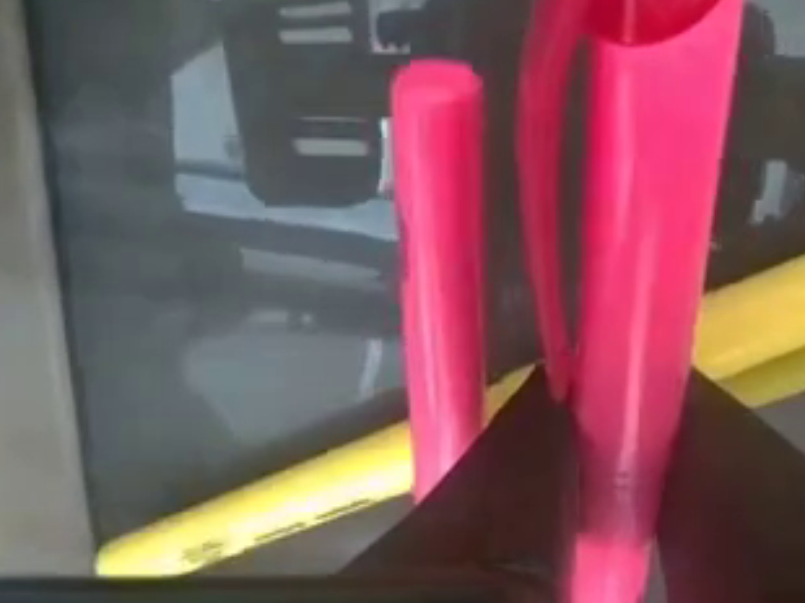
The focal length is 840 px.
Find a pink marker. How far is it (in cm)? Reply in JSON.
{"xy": [434, 87], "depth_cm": 9.7}
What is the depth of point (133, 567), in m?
0.140
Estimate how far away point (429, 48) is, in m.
0.109
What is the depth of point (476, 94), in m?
0.099
